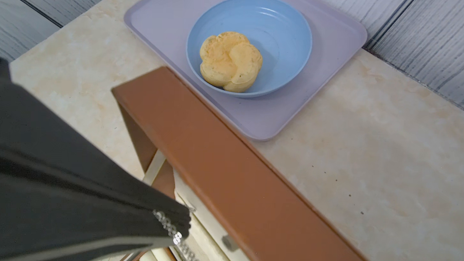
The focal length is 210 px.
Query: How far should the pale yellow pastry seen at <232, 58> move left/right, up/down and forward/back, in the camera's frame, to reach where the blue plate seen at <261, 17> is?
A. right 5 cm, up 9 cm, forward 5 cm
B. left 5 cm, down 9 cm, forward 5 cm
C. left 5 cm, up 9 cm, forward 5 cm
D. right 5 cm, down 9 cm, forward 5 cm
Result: A.
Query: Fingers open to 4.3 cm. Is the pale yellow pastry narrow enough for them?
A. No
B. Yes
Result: A.
